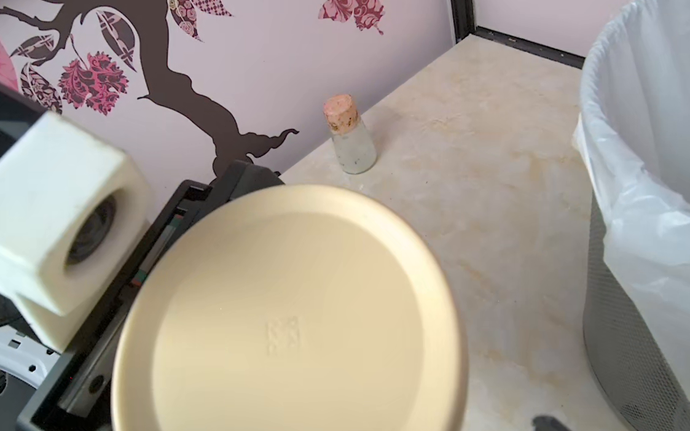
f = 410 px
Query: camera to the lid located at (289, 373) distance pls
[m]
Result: 0.091 m
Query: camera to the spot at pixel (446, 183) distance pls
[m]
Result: 0.608 m
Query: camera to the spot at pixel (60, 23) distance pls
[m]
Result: 0.518 m
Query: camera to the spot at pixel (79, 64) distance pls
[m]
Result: 0.551 m
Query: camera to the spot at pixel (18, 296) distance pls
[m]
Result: 0.097 m
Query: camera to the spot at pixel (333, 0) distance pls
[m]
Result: 0.694 m
